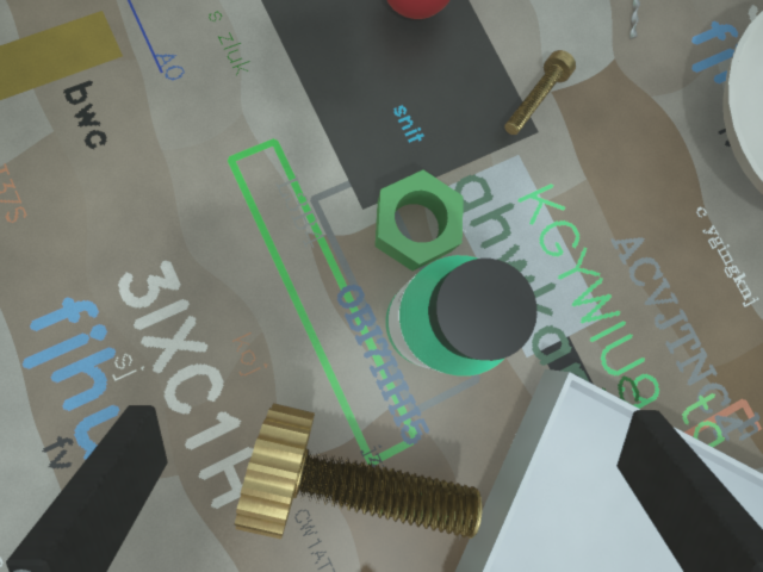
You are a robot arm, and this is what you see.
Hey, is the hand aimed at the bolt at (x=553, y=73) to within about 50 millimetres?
No

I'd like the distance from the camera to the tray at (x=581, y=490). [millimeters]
209 millimetres

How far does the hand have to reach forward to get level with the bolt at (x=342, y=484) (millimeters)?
50 millimetres

